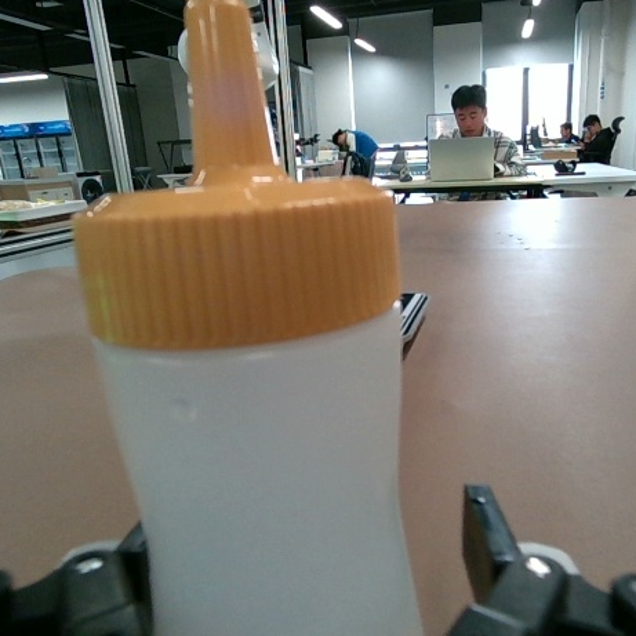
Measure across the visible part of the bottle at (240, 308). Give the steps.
True size ≈ 5.0 cm
Edge pixels: (87, 318), (394, 299)
Size in the image = √((394 − 87)² + (318 − 299)²) = 308 px
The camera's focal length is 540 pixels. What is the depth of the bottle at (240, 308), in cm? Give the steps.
Distance = focal length × true size / size in the image = 540 × 5.0 / 308 = 8.8 cm
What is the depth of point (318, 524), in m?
0.091
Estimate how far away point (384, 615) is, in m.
0.106
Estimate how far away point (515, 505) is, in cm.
25.4
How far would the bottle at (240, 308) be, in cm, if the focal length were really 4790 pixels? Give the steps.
Distance = focal length × true size / size in the image = 4790 × 5.0 / 308 = 77.8 cm
